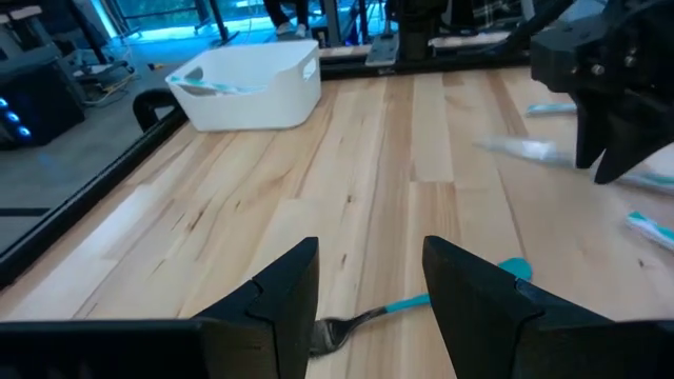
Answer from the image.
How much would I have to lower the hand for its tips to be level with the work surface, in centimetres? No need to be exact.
The drop is 13cm.

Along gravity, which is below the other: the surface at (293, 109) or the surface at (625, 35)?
The surface at (293, 109) is lower.

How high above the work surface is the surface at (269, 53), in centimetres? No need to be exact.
It's 7cm up.

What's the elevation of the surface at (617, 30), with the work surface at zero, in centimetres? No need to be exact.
Its height is 14cm.

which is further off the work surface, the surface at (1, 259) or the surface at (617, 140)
It's the surface at (617, 140).

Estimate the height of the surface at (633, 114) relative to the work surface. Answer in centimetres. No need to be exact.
Its height is 8cm.

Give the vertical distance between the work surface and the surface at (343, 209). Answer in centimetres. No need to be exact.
Its height is 0cm.

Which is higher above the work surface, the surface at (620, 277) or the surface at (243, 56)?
The surface at (243, 56) is higher.

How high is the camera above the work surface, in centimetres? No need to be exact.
The camera is at 22cm.

